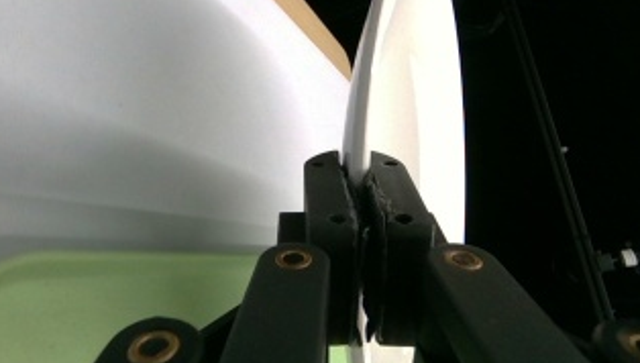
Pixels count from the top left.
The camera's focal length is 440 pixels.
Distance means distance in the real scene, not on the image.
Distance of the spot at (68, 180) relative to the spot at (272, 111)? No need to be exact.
20 cm
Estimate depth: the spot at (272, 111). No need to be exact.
35 cm
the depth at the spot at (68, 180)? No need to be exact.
17 cm
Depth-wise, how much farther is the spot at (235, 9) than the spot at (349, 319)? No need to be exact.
24 cm
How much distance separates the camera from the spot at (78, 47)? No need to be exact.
18 cm
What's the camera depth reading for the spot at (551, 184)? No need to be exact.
137 cm
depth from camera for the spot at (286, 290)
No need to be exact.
6 cm
